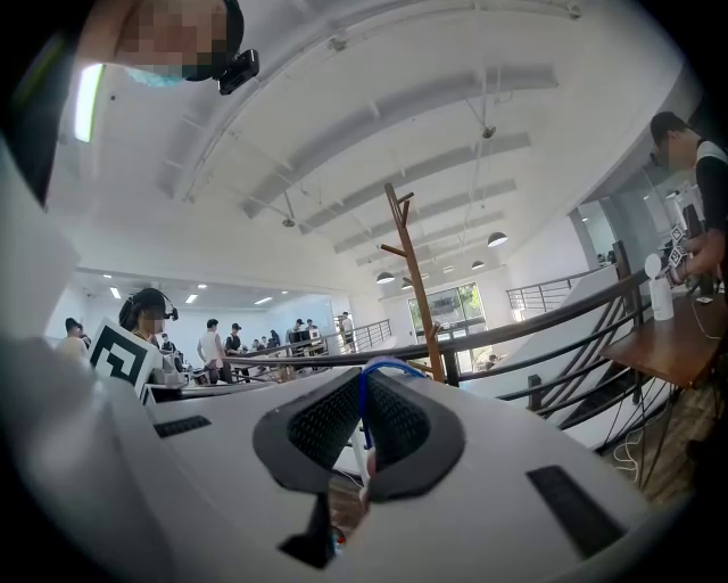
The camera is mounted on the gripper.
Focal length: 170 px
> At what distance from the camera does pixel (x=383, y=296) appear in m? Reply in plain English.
From the lens, pixel (x=383, y=296) is about 6.65 meters away.
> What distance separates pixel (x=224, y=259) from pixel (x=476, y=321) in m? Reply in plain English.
Pixel (x=476, y=321) lies at a distance from pixel (x=224, y=259) of about 7.49 meters.
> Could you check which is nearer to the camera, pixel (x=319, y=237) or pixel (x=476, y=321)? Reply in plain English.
Looking at pixel (x=319, y=237) and pixel (x=476, y=321), what sits nearer the lens is pixel (x=319, y=237).
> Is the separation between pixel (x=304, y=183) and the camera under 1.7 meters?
Nope.
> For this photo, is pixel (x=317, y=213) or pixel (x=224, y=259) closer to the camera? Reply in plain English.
Of pixel (x=317, y=213) and pixel (x=224, y=259), the lower depth value goes to pixel (x=224, y=259).
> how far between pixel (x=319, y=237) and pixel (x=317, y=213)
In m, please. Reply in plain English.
Measured point to point, pixel (x=319, y=237) and pixel (x=317, y=213) are 1.20 meters apart.
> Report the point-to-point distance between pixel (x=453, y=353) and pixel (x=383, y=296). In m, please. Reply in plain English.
Between pixel (x=453, y=353) and pixel (x=383, y=296), the distance is 5.82 meters.
